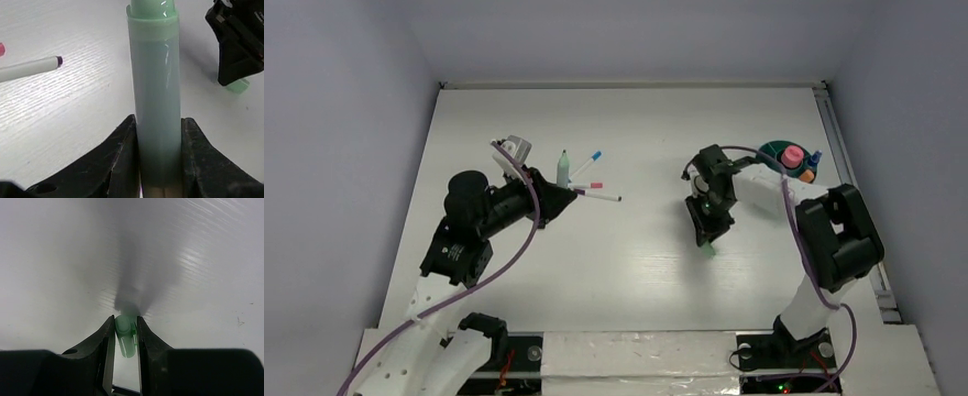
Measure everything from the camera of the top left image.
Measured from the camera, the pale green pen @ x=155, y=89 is 0.107 m away.
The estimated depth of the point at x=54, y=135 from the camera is 0.379 m.
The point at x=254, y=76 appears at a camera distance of 0.529 m.
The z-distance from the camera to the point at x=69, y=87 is 0.406 m.
